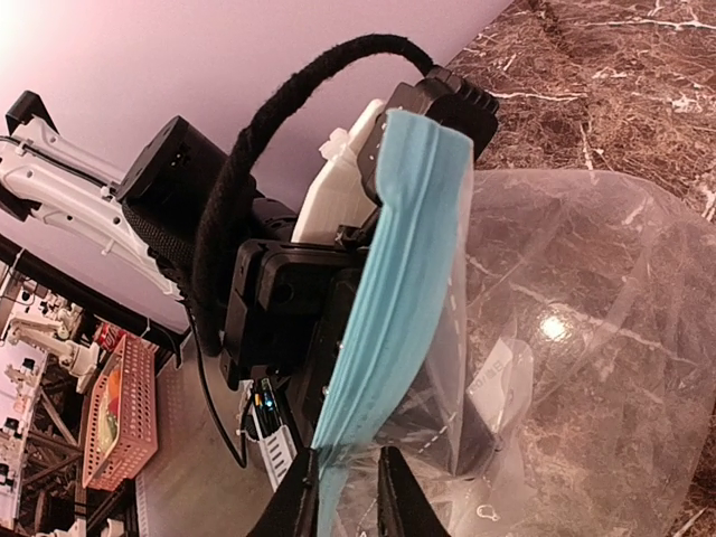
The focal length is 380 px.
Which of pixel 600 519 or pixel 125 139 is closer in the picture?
pixel 600 519

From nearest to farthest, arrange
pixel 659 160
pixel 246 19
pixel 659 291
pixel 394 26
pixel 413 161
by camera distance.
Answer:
pixel 413 161, pixel 659 291, pixel 659 160, pixel 246 19, pixel 394 26

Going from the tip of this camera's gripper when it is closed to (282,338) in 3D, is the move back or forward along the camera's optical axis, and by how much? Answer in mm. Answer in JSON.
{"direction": "forward", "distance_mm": 51}

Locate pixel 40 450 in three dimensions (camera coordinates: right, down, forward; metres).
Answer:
(-2.658, 1.565, 2.315)

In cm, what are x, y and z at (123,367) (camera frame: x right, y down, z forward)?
(-44.5, 19.4, 65.5)

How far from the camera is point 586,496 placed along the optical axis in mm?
189

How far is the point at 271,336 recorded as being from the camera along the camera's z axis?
0.14 m

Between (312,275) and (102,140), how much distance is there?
1.779 ft

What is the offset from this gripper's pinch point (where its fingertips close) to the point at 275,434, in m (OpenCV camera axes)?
(-0.083, 0.138, 0.315)

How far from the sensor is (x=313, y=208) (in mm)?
150

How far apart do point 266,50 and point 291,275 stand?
0.52 metres

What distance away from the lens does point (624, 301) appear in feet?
0.77

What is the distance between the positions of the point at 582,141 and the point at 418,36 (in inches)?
15.55

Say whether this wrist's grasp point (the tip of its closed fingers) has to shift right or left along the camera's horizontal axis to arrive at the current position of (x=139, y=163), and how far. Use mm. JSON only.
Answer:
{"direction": "left", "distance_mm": 112}

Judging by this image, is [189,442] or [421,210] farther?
[189,442]

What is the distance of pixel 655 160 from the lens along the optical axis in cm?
25.8

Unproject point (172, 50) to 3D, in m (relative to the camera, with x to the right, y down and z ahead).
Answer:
(-0.256, -0.320, 0.459)

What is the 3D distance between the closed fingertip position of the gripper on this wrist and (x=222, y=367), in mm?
85

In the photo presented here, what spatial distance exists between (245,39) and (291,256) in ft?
1.69

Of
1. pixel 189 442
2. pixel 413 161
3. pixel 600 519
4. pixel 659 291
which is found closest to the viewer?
pixel 413 161

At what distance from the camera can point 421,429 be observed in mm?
107

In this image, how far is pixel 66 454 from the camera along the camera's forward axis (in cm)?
245.5

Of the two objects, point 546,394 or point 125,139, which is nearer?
point 546,394

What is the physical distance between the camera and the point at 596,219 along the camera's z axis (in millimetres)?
280

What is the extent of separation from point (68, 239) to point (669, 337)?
78.1cm

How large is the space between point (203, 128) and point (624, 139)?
55.8 cm

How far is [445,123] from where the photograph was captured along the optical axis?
0.12 metres
